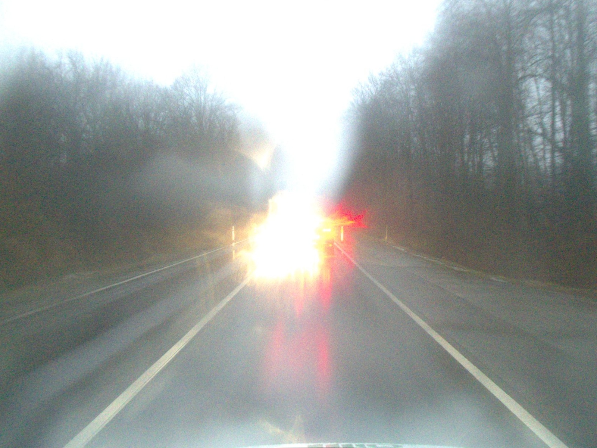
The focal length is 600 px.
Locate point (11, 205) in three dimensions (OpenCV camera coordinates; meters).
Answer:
(-10.65, -0.66, 22.87)

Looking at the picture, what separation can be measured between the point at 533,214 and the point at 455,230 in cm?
1354

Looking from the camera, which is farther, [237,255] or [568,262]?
[237,255]

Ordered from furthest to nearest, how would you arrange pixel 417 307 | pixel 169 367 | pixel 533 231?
pixel 533 231 > pixel 417 307 > pixel 169 367

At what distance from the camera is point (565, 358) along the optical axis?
7291 mm

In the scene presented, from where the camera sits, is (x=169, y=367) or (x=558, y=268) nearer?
(x=169, y=367)

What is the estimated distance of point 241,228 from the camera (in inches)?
1813

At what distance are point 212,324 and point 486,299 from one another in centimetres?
636

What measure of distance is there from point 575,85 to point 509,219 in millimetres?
6916

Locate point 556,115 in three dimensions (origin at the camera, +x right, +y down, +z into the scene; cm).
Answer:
(1072, -428, 2456)

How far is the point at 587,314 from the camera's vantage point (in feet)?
37.8

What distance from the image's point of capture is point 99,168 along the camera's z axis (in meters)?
31.4

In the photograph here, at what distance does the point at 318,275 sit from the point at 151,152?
25064 millimetres

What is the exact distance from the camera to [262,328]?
8499 millimetres

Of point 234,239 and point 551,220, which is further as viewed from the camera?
point 234,239

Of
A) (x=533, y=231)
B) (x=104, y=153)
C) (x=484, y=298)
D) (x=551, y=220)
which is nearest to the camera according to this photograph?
(x=484, y=298)

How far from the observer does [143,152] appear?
146 ft

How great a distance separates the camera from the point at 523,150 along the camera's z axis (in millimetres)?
28286

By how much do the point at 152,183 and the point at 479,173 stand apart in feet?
67.5

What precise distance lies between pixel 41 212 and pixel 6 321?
1518cm

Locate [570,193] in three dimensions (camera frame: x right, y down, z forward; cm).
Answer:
(983, -105, 2141)

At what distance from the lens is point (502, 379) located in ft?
19.7

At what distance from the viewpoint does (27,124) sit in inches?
1068
